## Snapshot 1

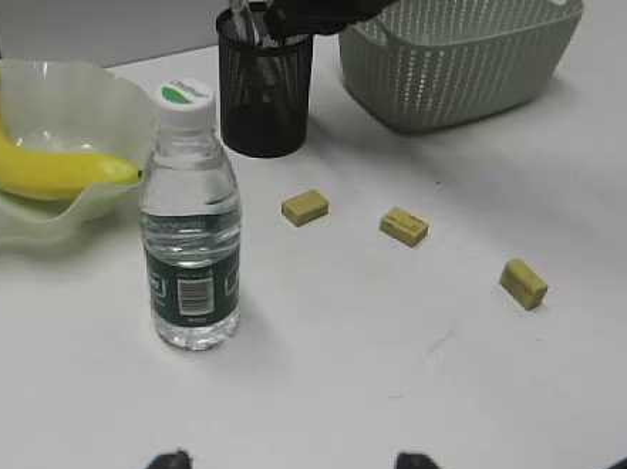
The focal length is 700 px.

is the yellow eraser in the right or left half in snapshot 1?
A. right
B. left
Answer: A. right
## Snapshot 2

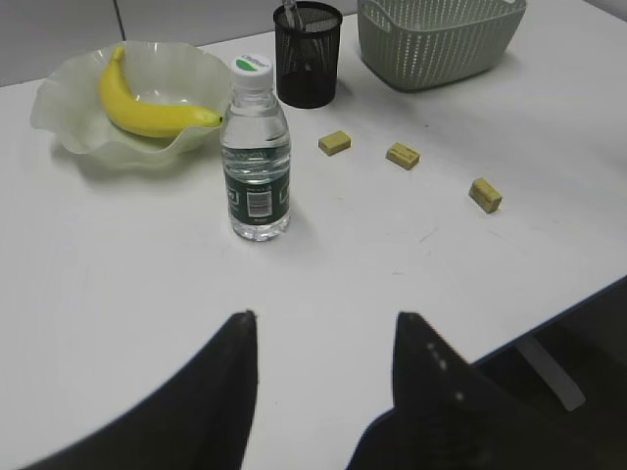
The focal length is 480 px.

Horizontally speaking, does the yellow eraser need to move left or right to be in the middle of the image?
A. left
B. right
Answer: A. left
